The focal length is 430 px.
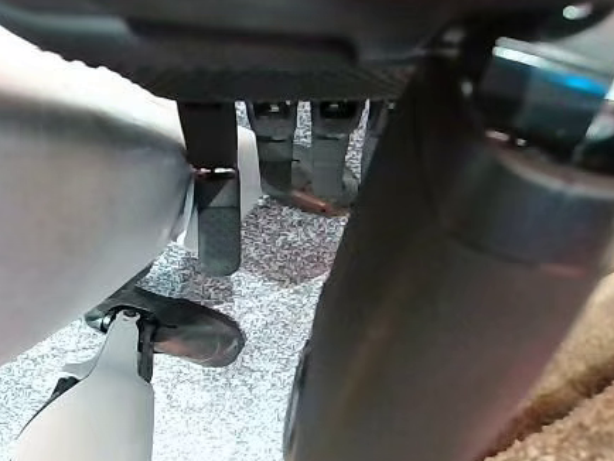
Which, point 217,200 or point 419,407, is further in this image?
point 217,200

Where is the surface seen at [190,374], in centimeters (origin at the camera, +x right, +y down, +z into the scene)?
(-16.1, 19.9, 59.9)

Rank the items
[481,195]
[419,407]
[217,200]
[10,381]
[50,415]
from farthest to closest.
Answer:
1. [10,381]
2. [50,415]
3. [217,200]
4. [419,407]
5. [481,195]

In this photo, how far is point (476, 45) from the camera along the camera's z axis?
0.052m

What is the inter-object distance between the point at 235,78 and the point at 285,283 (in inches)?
20.19

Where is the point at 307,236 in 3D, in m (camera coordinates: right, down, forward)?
(0.001, 0.009, 0.558)

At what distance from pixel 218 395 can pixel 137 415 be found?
0.273 m

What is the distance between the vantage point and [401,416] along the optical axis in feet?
0.255

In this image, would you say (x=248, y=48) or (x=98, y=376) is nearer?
(x=248, y=48)

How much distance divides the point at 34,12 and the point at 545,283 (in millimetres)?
70

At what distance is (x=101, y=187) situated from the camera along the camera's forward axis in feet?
0.387

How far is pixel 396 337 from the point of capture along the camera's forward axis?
6.5 cm

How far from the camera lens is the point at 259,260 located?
1.852 ft

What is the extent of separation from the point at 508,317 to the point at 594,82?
31mm

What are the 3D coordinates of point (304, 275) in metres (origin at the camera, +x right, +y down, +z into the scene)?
(-0.002, 0.060, 0.571)

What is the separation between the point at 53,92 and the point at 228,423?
23.72 inches

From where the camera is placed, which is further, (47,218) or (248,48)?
(47,218)

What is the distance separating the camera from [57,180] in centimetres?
10.1

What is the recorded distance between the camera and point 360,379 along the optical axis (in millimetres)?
75

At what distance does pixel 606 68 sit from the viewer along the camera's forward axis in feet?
0.174

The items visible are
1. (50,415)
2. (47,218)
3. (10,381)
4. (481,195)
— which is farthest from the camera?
(10,381)

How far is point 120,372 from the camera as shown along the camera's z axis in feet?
1.277
